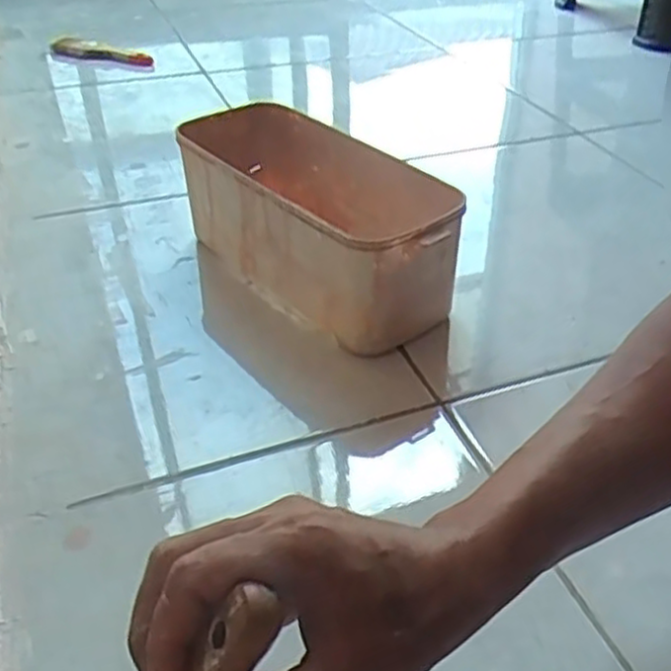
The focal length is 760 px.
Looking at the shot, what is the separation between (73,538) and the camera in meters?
0.477

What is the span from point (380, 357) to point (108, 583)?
0.855 feet

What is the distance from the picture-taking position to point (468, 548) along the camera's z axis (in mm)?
313

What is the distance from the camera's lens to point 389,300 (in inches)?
22.58

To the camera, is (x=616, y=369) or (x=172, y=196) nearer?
(x=616, y=369)

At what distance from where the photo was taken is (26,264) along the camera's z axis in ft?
2.306

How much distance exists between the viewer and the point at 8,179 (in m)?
0.869

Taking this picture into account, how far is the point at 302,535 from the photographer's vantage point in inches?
11.24

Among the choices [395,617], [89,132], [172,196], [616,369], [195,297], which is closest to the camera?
[395,617]

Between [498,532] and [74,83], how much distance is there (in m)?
1.035

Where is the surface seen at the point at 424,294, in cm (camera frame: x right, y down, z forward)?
(7.0, -3.2, 59.5)

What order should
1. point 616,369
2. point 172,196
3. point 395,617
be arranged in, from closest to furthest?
point 395,617, point 616,369, point 172,196

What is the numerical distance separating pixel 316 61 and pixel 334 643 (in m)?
1.929

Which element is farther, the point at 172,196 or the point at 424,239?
the point at 172,196

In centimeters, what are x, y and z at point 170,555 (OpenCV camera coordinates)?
(-6.3, 8.4, 29.8)

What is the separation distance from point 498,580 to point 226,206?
444mm

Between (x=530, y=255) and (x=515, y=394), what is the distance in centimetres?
20.1

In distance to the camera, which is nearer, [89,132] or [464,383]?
[464,383]

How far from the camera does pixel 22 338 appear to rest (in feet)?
2.083

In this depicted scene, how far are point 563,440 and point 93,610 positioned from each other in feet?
0.913

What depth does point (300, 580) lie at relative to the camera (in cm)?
28.0

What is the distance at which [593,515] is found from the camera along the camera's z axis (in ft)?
1.110

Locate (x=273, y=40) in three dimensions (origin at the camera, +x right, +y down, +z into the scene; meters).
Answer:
(-0.143, -0.682, 1.771)
